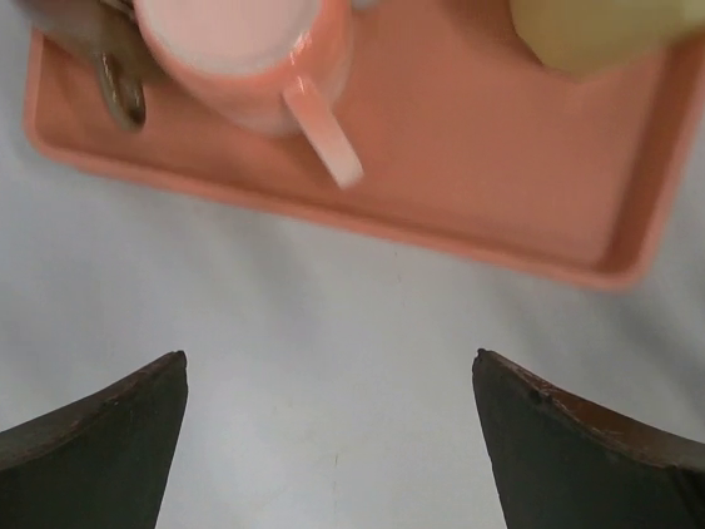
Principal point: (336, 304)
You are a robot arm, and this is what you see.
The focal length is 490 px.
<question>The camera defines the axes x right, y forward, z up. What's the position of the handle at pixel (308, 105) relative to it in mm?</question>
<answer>(-11, 204, 83)</answer>
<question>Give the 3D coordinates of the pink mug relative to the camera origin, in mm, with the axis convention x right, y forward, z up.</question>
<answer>(-27, 185, 91)</answer>
